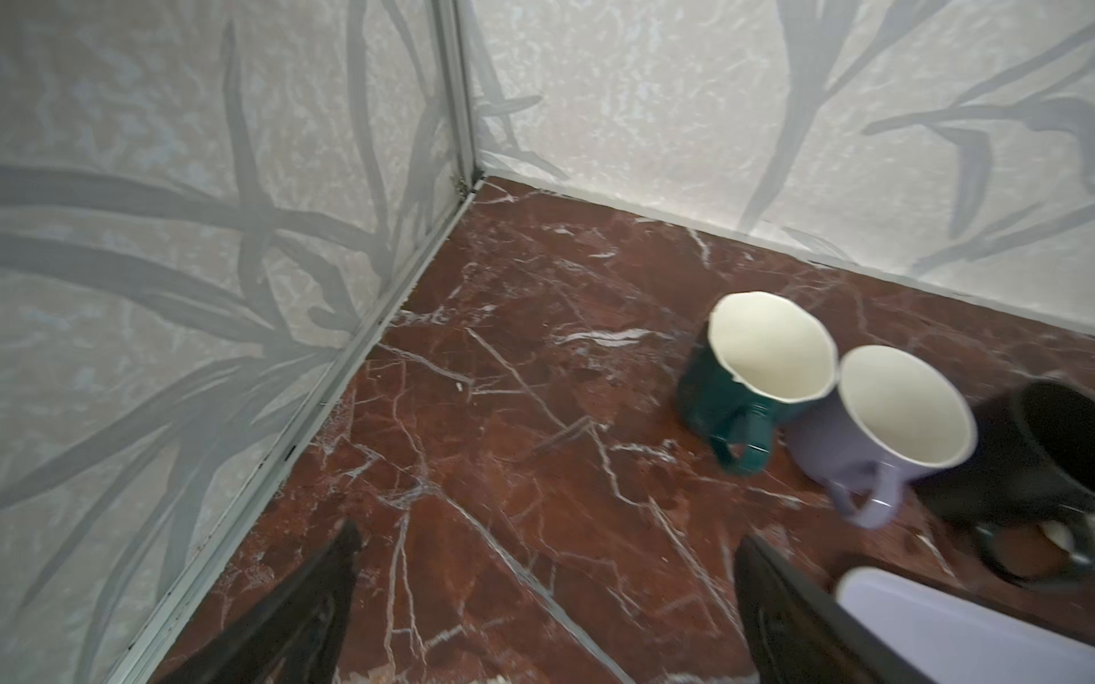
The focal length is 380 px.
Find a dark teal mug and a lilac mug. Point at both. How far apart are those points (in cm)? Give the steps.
Dark teal mug: pixel (762, 364), depth ~ 30.5 cm
Lilac mug: pixel (891, 428), depth ~ 30.9 cm
Gap across the image ~ 11.8 cm
Depth gap = 30.9 - 30.5 = 0.4 cm
Straight-line distance = sqrt(gap across the image**2 + depth gap**2) = sqrt(11.8**2 + 0.4**2) = 11.8 cm
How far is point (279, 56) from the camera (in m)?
0.283
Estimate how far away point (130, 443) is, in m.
0.260
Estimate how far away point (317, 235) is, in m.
0.359
